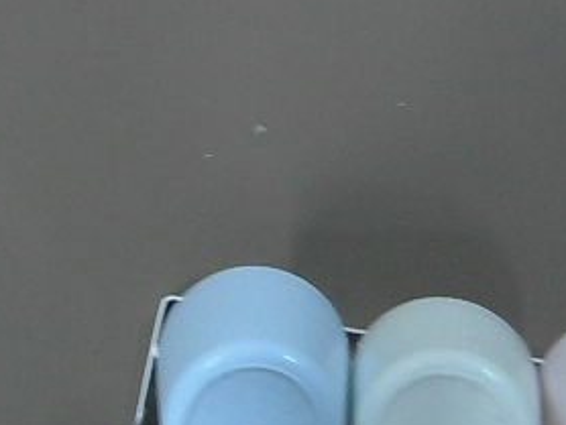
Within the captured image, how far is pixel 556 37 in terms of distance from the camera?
482 mm

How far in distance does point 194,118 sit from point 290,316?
16.9cm

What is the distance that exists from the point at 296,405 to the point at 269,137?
0.19 meters

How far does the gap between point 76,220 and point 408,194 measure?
0.16m

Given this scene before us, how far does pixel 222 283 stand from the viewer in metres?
0.34

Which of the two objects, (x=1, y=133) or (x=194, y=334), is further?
(x=1, y=133)

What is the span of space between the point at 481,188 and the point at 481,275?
43 mm

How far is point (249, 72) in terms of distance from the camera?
46.8 centimetres

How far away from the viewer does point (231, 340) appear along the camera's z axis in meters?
0.31

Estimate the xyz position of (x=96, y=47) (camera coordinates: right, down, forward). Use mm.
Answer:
(-93, -82, 463)

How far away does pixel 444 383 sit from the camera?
0.31m

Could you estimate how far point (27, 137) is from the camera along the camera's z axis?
45.8cm

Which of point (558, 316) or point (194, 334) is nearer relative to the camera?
point (194, 334)

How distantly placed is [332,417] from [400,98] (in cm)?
20.8

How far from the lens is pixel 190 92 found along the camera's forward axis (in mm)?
465

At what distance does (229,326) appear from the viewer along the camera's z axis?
31.7 centimetres

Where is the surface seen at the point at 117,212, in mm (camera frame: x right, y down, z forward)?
(-81, 0, 459)

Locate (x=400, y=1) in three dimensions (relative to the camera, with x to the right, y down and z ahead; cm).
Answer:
(5.9, -10.7, 47.6)

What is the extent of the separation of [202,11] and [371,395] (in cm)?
23.3

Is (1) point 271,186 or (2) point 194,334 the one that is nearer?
(2) point 194,334

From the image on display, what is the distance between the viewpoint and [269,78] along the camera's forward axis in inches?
18.46
